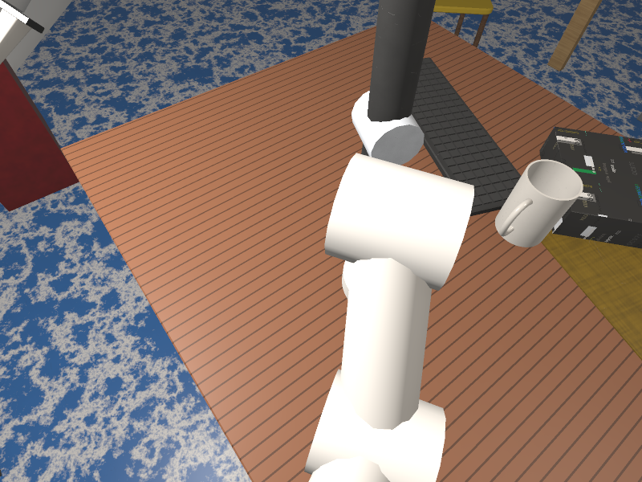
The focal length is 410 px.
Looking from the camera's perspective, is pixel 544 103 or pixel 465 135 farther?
pixel 544 103

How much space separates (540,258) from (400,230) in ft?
1.522

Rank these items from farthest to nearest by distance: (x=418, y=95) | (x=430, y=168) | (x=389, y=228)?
(x=418, y=95), (x=430, y=168), (x=389, y=228)

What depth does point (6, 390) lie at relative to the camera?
138.1 cm

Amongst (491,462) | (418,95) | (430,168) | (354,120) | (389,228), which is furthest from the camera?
(418,95)

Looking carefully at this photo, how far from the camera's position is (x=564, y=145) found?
2.332ft

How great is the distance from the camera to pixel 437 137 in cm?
77.7

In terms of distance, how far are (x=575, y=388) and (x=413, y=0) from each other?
1.664 ft

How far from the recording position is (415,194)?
0.953 ft

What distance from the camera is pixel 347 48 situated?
97.0cm

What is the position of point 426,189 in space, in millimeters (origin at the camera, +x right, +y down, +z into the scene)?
(75, -37, 294)

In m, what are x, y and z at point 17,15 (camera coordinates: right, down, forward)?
(-0.258, -0.191, 0.349)

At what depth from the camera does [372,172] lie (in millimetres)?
302

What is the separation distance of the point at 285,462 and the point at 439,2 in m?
2.237

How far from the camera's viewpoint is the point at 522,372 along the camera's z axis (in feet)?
1.786

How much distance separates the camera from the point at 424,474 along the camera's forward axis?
299mm

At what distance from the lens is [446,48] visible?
985 millimetres

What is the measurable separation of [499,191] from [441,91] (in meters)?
0.277

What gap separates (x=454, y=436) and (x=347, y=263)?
25.5cm

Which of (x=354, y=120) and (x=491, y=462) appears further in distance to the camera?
(x=354, y=120)

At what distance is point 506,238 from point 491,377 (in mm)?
233

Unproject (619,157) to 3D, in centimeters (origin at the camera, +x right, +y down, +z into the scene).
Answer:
(50.5, -14.1, 69.7)
